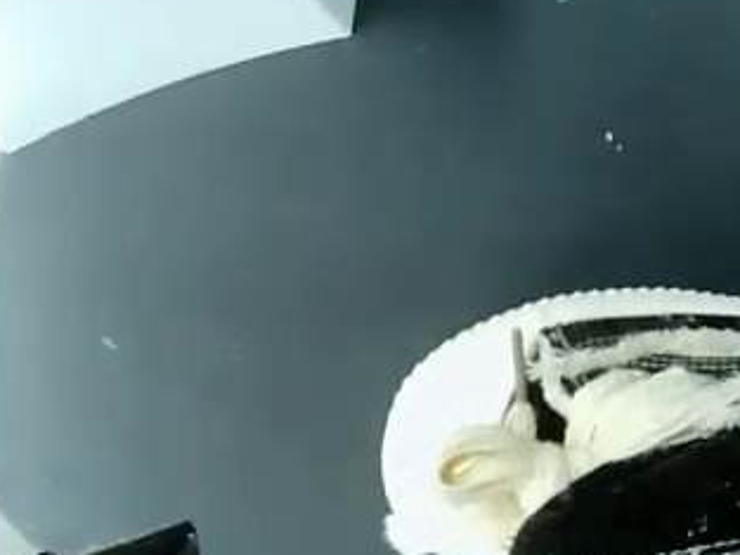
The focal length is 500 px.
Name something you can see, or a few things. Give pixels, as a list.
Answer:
- shoe [703,487]

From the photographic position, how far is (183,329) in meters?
0.259

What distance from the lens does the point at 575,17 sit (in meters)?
0.189

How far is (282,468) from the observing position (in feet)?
0.738

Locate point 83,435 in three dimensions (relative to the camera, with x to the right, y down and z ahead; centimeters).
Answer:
(-20.1, 10.4, 29.5)

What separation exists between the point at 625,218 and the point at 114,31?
0.253 metres

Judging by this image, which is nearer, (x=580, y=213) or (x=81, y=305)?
(x=580, y=213)

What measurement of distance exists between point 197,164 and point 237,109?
3.8cm

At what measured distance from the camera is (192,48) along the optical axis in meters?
0.242

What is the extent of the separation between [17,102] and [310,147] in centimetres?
23.5

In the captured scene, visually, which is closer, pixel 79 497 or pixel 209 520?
pixel 209 520

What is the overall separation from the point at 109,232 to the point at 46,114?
0.412 feet

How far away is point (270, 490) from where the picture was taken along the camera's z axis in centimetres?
22.7

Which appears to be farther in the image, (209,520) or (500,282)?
(209,520)

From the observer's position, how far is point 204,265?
0.841 feet

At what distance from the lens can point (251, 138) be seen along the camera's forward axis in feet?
0.826

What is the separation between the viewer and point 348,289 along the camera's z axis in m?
0.220

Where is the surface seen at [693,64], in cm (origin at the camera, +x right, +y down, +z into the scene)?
(13.5, -9.6, 16.6)
